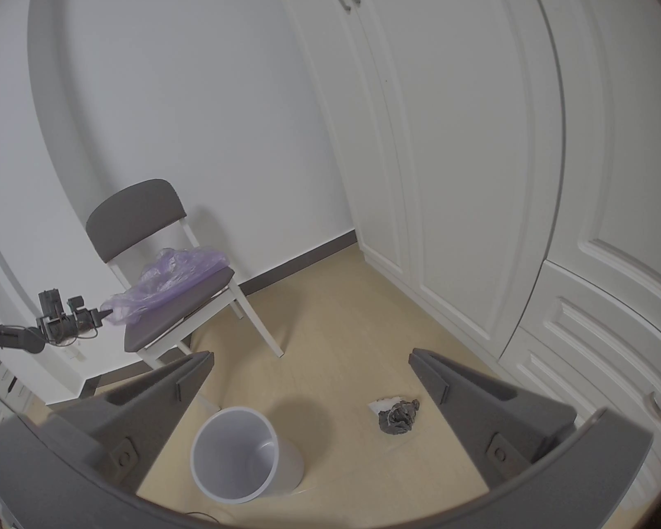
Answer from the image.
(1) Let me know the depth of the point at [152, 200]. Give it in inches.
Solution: About 24.4 inches.
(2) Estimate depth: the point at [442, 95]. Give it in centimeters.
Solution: Close to 31.4 centimeters.
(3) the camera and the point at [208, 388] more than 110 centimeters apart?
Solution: no
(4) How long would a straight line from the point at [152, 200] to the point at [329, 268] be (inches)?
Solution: About 37.0 inches, straight-line.
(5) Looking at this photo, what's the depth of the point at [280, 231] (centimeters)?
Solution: 111.9 centimeters from the camera.
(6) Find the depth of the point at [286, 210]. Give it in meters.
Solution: 1.082 meters.
